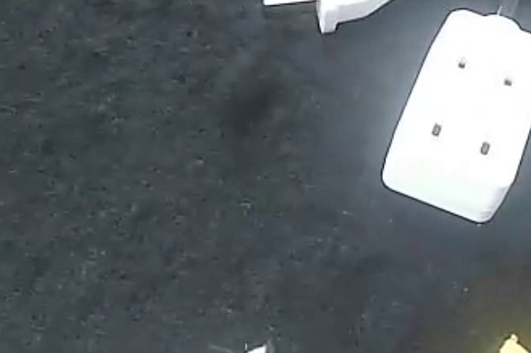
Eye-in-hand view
I'd like the real length of the white outlet block near <465, 126>, please. Report lengths in meters.
It comes to about 0.050 m.
Judging by the image, how wide do you think the white outlet block near <465, 126> is (meters)?
My estimate is 0.029 m.
